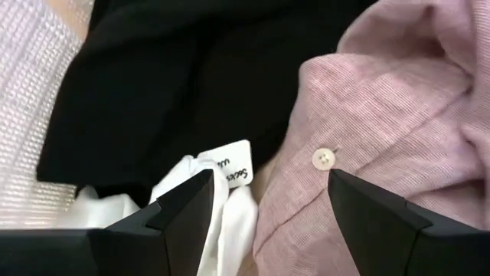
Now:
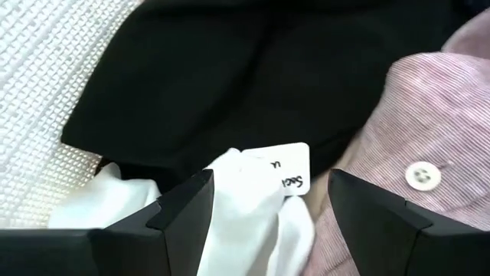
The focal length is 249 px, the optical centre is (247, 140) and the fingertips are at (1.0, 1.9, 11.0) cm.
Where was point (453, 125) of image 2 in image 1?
[339, 117]
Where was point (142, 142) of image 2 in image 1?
[108, 166]
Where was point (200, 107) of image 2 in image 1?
[152, 126]
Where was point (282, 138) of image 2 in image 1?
[226, 139]
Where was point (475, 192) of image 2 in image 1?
[354, 166]
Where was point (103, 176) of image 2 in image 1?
[82, 199]
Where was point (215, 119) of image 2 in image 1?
[168, 133]
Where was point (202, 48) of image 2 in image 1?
[144, 76]
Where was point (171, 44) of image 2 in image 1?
[116, 78]
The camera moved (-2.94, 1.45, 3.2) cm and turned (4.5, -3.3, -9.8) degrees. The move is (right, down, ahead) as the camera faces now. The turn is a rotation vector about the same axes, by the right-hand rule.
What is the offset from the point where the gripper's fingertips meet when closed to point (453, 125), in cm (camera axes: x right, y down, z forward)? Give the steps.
Same point in image 1: (339, 117)
Lens distortion: small
Without the rotation = (339, 117) rotated by (-4.5, 3.3, 9.8) degrees = (356, 154)
Parallax in x = 356 - 453 = -97 px
Pixels from centre = 356 - 247 = 109 px
Depth = (focal length * move right - pixels from centre * move ahead) / parallax = (249 * (-2.94) - 109 * 3.2) / (-97) = (-732.06 - 348.8) / (-97) = -1080.86 / (-97) = 11.1 cm
Right of the camera = (x - centre x) * depth / focal length = (453 - 247) * 11.1 / 249 = 9.2 cm
Down from the camera = (y - centre y) * depth / focal length = (125 - 140) * 11.1 / 249 = -0.7 cm
From the fingertips = (right, down, depth) - fingertips = (9.2, -0.7, 11.1) - (1.0, 1.9, 11.0) = (8.2, -2.6, 0.1) cm
Between the fingers? no
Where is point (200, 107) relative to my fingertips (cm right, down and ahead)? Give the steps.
Same point in image 1: (152, 126)
Lens distortion: small
Without the rotation = (152, 126) rotated by (-4.5, 3.3, 9.8) degrees = (170, 131)
Parallax in x = 170 - 200 = -30 px
Pixels from centre = 170 - 247 = -77 px
Depth = (focal length * move right - pixels from centre * move ahead) / parallax = (249 * (-2.94) - (-77) * 3.2) / (-30) = (-732.06 - (-246.4)) / (-30) = -485.66 / (-30) = 16.2 cm
Right of the camera = (x - centre x) * depth / focal length = (200 - 247) * 16.2 / 249 = -3.1 cm
Down from the camera = (y - centre y) * depth / focal length = (107 - 140) * 16.2 / 249 = -2.1 cm
From the fingertips = (right, down, depth) - fingertips = (-3.1, -2.1, 16.2) - (1.0, 1.9, 11.0) = (-4.1, -4.0, 5.2) cm
Between the fingers? no
